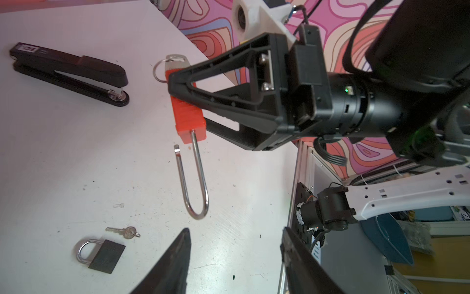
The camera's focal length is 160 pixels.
[request] Does the key @ (124, 231) fall outside a 500 mm radius around the gripper's fingertips?
[reply] No.
[request] Right or left: which way would the black stapler @ (69, 72) need to move to be horizontally centred in the frame?
[reply] Right.
[request] To widen the gap from the black stapler @ (69, 72), which vertical direction should the gripper move in the picture?
[reply] Down.
